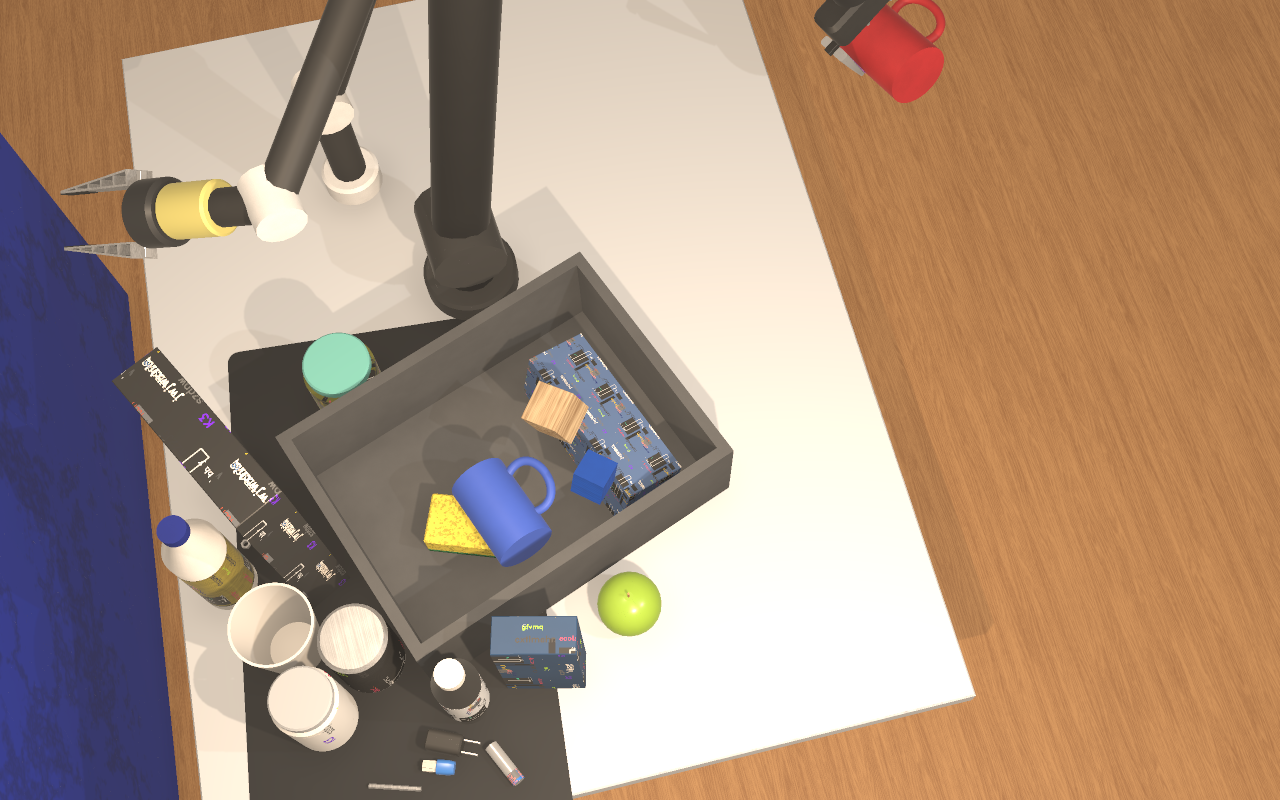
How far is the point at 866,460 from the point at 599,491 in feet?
1.10

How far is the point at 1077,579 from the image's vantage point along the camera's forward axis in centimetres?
215.4

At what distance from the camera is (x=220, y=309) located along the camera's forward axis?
1.68 m

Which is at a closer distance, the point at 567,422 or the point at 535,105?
the point at 567,422

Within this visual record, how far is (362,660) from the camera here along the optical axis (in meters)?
1.40

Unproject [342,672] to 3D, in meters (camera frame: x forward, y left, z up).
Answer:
(1.395, 0.305, -0.280)

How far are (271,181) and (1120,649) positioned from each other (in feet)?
4.80

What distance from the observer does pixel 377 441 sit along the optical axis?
1.60 meters

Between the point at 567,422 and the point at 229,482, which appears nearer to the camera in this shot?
the point at 229,482

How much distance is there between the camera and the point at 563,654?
1.33 meters

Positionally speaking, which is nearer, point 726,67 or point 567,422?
point 567,422

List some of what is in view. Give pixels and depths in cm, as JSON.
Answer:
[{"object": "jar", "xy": [312, 708], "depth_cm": 136.6}, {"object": "battery", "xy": [504, 763], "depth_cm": 144.6}]

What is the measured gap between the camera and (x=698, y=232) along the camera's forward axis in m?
1.71

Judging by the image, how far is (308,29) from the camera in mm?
1846

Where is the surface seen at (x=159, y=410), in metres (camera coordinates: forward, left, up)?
(1.302, 0.460, -0.010)

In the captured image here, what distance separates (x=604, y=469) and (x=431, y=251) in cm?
32.8

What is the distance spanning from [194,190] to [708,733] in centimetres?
79.8

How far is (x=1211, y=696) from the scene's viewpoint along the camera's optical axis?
2.08m
